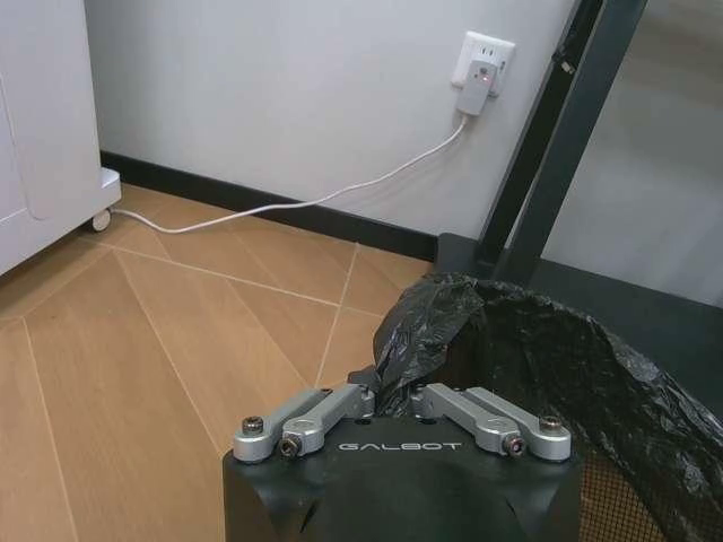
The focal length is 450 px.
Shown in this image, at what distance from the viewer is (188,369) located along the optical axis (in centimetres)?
57.8

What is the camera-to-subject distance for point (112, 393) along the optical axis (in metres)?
0.525

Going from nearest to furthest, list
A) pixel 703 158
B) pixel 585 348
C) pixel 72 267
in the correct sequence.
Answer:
pixel 585 348 < pixel 72 267 < pixel 703 158

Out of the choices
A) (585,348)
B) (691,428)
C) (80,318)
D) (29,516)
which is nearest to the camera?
(691,428)

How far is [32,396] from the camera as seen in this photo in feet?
1.633

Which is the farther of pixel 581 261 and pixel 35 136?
pixel 581 261

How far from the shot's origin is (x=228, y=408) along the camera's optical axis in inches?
21.43

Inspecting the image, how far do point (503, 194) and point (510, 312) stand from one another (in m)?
0.513

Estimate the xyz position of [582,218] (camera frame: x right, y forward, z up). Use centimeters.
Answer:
(43.2, 87.3, 11.6)

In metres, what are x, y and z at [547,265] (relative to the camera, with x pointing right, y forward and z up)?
(0.360, 0.868, 0.022)

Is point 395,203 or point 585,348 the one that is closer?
point 585,348

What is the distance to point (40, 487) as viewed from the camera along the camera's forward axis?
0.422 meters

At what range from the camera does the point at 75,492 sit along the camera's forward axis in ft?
1.395

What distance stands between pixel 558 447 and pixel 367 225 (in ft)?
2.673

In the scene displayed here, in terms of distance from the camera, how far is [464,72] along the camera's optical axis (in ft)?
2.480

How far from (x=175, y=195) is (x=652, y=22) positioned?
0.924 metres

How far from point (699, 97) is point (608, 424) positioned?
747mm

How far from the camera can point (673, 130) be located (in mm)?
770

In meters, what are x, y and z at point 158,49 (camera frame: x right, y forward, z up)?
(-0.377, 0.813, 0.421)

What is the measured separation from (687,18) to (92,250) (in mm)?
1021

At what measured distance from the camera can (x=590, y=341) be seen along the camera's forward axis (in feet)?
0.864

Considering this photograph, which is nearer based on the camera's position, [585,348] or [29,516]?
[585,348]

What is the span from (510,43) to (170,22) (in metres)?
0.594
